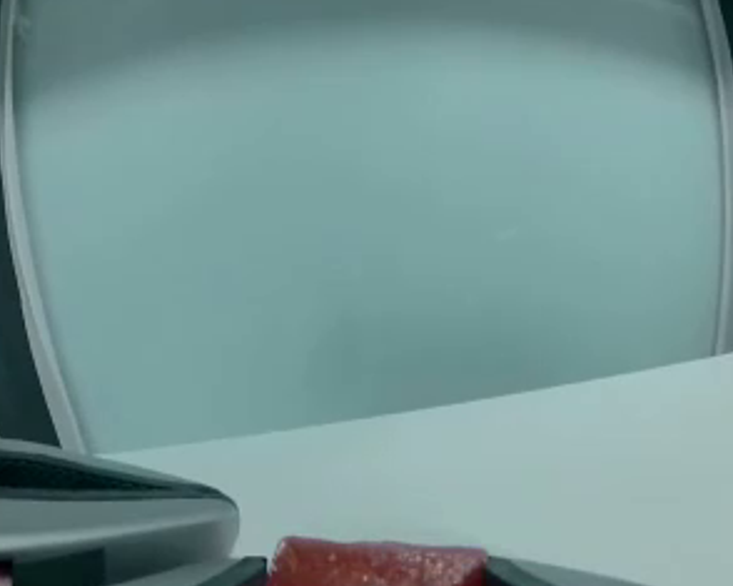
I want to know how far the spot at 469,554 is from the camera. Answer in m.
0.08 meters
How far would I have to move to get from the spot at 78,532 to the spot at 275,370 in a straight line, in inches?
24 inches
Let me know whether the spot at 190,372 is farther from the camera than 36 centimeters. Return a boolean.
true
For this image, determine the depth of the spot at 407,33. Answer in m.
0.64 meters
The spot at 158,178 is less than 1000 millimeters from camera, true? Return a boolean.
true
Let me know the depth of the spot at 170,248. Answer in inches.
24 inches
